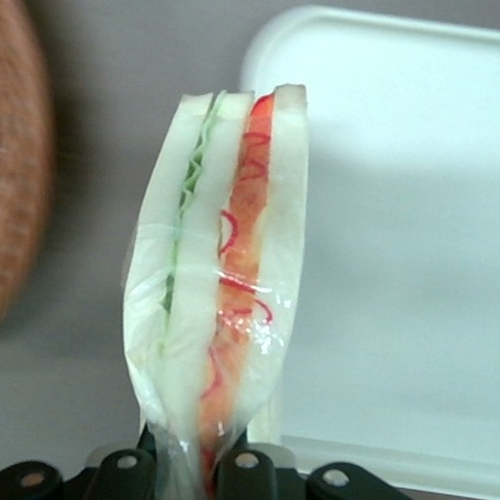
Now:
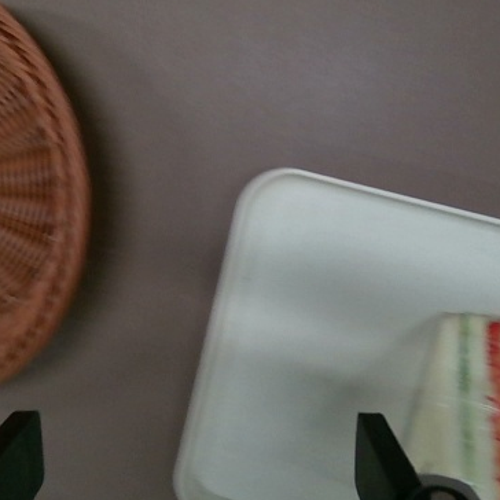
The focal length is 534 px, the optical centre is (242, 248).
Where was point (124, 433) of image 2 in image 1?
hidden
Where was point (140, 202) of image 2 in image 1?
[112, 84]
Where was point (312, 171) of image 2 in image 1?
[340, 9]
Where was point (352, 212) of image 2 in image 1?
[398, 60]
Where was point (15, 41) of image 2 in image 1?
out of view
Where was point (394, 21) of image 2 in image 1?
out of view
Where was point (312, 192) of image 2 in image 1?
[343, 40]
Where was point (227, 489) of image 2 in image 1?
hidden
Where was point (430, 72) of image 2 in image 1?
out of view
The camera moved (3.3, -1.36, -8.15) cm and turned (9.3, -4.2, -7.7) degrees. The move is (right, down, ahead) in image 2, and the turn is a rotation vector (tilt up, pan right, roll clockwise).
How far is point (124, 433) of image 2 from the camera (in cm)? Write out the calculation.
Same point in image 1: hidden, so can't triangulate
Depth by eye ~ 40.1 cm
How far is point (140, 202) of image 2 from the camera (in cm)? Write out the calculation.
Same point in image 1: (112, 84)
Lens distortion: small
Without the rotation = (112, 84) rotated by (-9.3, 4.2, 7.7) degrees = (173, 164)
Shift in y = 164 - 202 = -38 px
Pixels from centre = 164 - 248 = -84 px
Depth = (focal length * move down - pixels from centre * move ahead) / shift = (534 * (-1.36) - (-84) * (-8.15)) / (-38) = (-726.24 - 684.6) / (-38) = -1410.84 / (-38) = 37.1 cm
